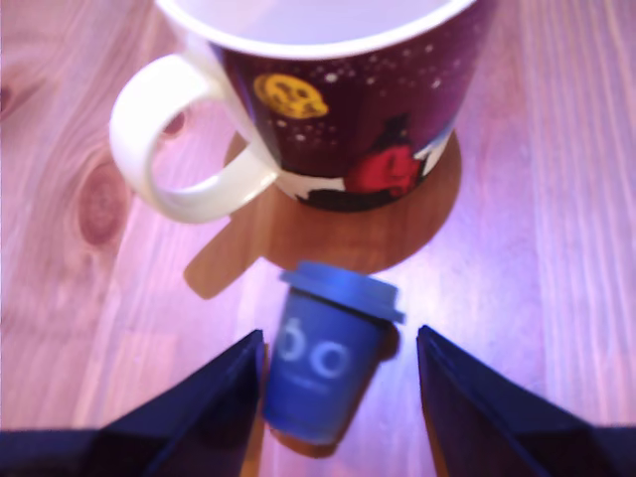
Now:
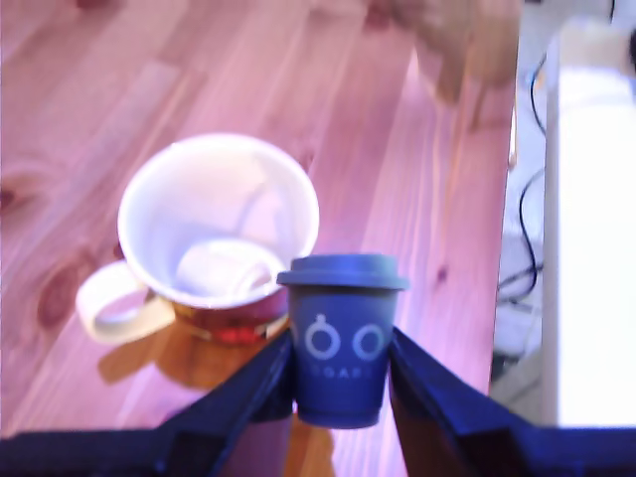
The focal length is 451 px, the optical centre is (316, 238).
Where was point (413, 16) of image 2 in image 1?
out of view
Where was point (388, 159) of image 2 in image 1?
out of view
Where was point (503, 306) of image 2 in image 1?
out of view
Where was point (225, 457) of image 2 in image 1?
on the gripper
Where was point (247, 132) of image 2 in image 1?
out of view
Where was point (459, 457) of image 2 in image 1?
on the gripper
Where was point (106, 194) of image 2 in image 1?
[127, 56]
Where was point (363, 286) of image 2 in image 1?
moved
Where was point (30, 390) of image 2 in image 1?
[99, 331]
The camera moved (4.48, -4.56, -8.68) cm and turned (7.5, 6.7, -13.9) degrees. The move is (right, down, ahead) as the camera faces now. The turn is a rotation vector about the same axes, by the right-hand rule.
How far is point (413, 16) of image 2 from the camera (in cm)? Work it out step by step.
In image 1: out of view, so can't triangulate
Depth by eye: about 39.9 cm
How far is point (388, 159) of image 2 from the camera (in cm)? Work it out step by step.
In image 1: out of view, so can't triangulate
Depth by eye: about 31.8 cm
